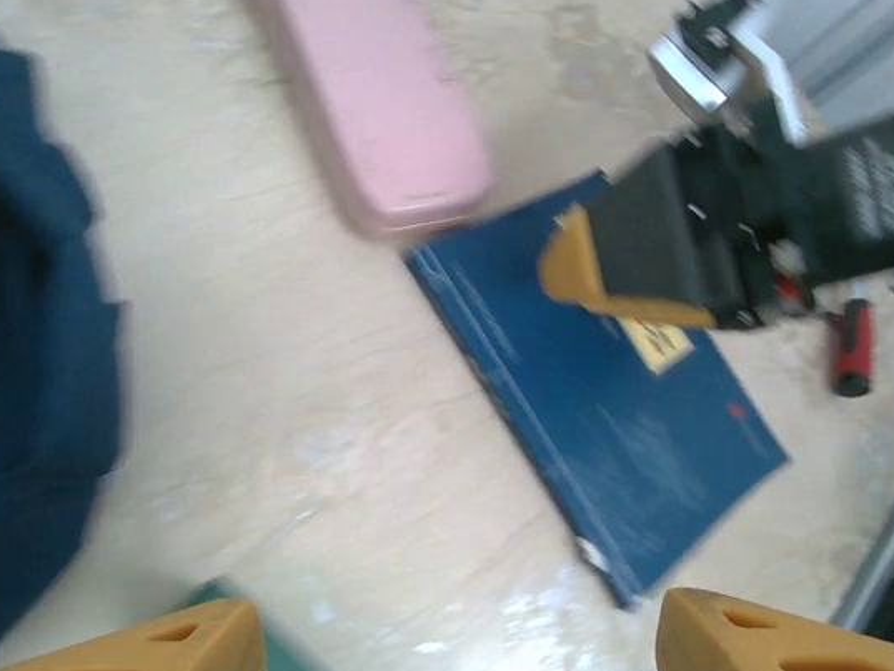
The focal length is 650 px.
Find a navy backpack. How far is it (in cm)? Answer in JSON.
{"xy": [9, 372], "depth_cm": 16.8}
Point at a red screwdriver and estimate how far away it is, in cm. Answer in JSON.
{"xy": [851, 350], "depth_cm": 40.3}
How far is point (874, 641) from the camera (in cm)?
7.2
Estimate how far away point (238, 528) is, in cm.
23.1
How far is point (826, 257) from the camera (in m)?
0.214
